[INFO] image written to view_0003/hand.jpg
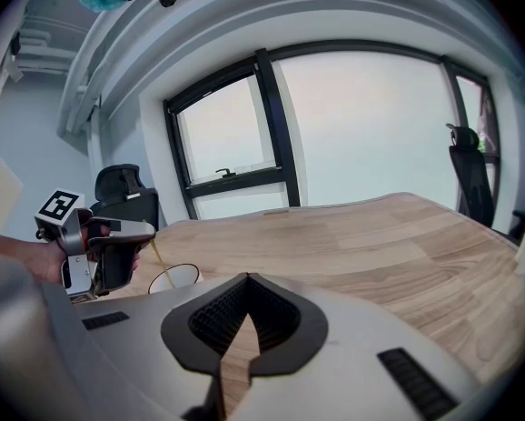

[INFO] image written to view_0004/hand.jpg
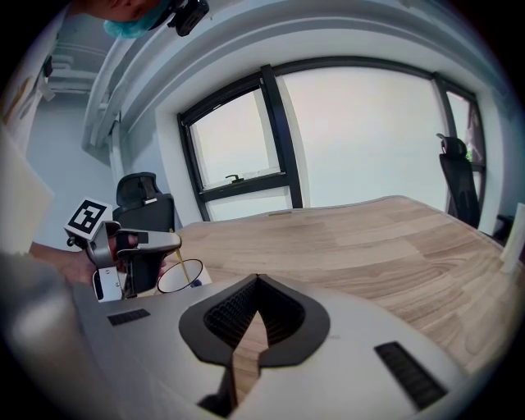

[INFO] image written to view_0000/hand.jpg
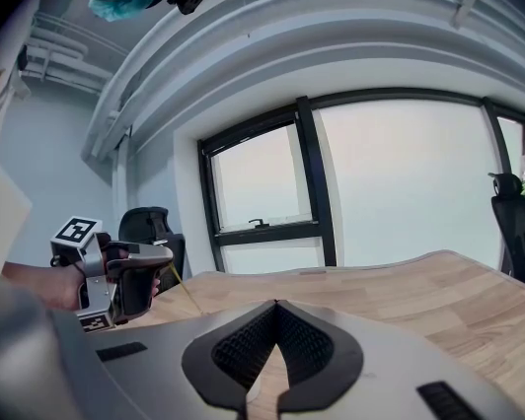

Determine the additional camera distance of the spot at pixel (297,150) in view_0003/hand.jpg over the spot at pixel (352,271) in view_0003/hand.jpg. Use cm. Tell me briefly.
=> 63 centimeters behind.
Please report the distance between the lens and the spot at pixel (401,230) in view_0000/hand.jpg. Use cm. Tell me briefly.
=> The spot at pixel (401,230) in view_0000/hand.jpg sits about 71 centimeters away.
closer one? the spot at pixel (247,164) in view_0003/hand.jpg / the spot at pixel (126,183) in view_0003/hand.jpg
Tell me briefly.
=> That's the spot at pixel (126,183) in view_0003/hand.jpg.
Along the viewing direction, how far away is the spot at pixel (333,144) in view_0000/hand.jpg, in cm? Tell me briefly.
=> 89 centimeters or so.
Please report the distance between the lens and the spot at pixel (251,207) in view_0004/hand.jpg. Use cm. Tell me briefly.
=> The depth is 107 centimeters.
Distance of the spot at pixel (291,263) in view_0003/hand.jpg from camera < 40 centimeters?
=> yes
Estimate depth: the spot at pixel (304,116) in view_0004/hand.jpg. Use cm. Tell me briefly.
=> Roughly 73 centimeters.
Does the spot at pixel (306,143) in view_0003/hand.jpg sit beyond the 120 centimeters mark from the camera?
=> no
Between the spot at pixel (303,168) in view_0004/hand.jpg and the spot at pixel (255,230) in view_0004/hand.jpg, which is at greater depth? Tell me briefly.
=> The spot at pixel (303,168) in view_0004/hand.jpg is farther.
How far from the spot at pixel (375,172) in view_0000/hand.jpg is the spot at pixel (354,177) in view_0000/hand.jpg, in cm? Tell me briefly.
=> Looks like 14 centimeters.
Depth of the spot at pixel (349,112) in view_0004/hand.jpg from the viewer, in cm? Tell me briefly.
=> Its depth is about 63 centimeters.
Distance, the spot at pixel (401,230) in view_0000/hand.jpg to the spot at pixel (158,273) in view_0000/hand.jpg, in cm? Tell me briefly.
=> Estimated: 116 centimeters.
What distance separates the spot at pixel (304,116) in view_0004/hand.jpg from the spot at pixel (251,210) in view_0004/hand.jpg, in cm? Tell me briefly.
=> 85 centimeters or so.
